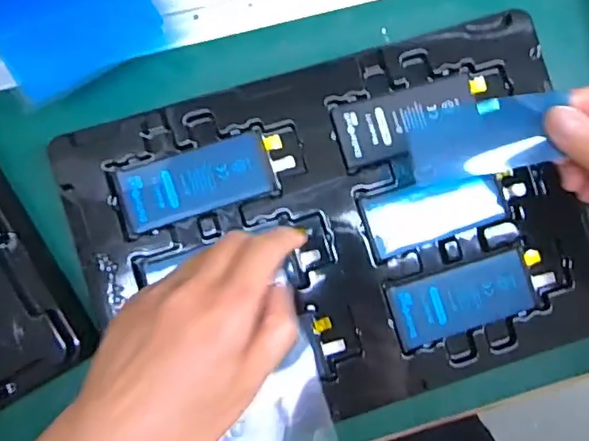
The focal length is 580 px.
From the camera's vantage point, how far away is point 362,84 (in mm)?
391

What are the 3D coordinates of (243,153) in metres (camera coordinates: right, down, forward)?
(-0.033, -0.045, 0.394)

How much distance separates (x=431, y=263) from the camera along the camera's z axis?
38.5 centimetres

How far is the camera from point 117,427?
0.843 feet

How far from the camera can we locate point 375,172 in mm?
388

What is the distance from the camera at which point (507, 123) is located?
38.5 centimetres

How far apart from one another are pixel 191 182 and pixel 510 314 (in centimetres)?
23.0

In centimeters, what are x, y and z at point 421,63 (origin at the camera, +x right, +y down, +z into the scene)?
(8.7, -10.8, 38.9)

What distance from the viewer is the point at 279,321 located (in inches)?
11.71

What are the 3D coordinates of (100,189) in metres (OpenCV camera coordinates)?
(-0.124, -0.021, 0.393)

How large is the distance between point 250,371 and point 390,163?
17.4cm

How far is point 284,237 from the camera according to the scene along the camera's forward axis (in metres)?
0.30

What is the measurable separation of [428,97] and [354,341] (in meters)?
0.17

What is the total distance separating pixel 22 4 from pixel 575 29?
37.2 cm

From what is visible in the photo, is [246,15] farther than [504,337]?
Yes

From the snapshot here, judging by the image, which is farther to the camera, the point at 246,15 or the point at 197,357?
the point at 246,15

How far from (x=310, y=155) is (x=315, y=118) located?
0.03m

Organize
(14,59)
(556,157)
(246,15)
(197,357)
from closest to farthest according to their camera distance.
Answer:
(197,357)
(556,157)
(14,59)
(246,15)

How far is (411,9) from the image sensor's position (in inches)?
16.02

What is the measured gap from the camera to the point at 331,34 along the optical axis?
41.1 cm

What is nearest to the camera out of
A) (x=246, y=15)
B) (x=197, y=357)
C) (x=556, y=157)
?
(x=197, y=357)

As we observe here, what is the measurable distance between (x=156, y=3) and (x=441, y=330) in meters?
0.29
